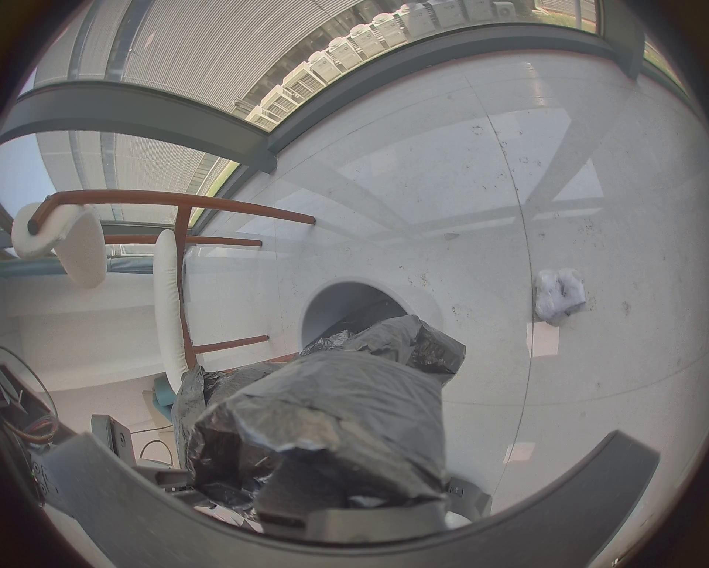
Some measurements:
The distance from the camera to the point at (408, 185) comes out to 431 mm.
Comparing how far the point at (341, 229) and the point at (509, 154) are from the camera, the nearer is the point at (509, 154).
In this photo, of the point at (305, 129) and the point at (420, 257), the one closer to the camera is the point at (420, 257).
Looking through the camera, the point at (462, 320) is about 384 mm away.
